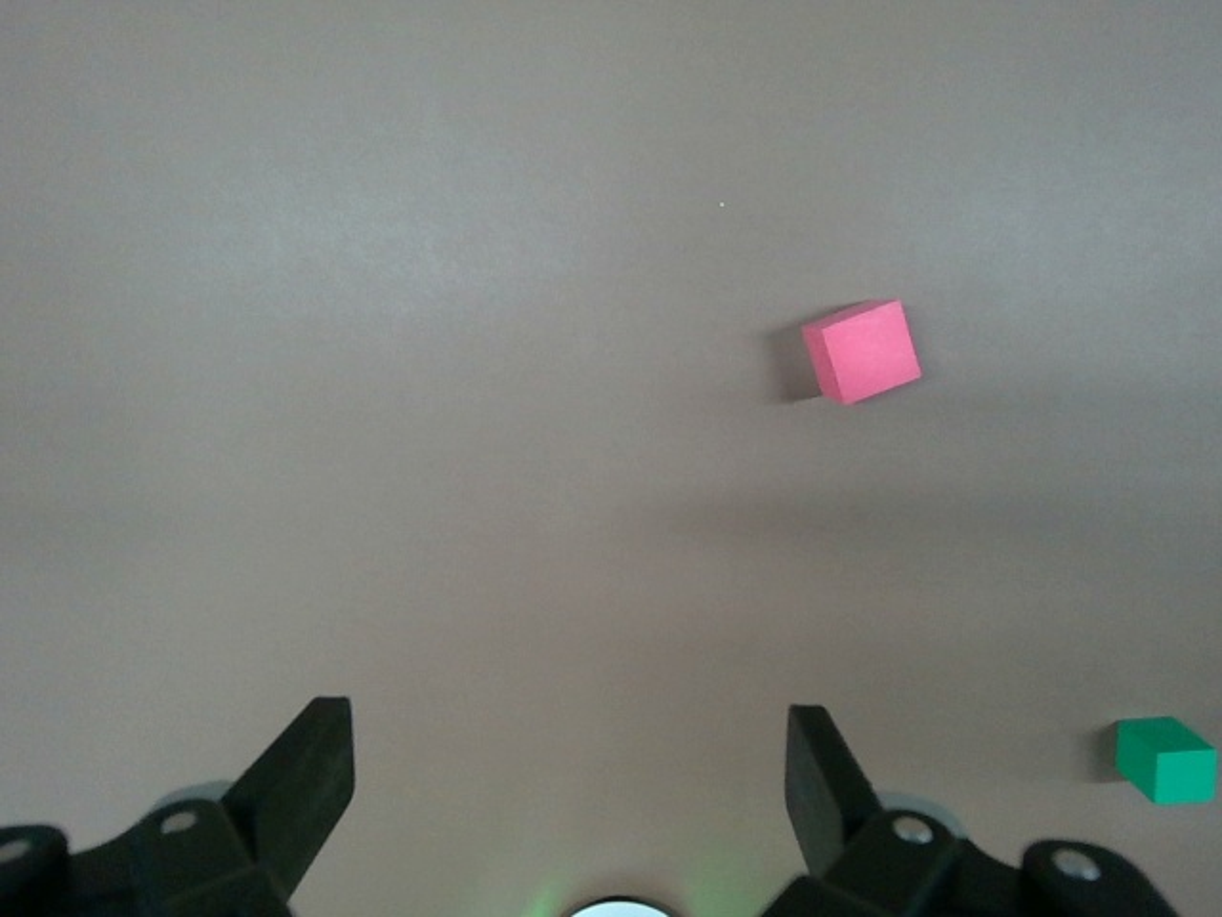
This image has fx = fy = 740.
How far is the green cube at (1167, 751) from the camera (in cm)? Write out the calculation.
Physical size ≈ 7.3 cm
Opposite edges: (1167, 717), (1167, 803)
Size in pixels = 803 − 717 = 86 px
Depth = focal length × physical size / size in pixels = 740 × 7.3 / 86 = 62.8 cm
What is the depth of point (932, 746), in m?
0.669
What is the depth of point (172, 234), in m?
0.583
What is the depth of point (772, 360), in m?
0.598
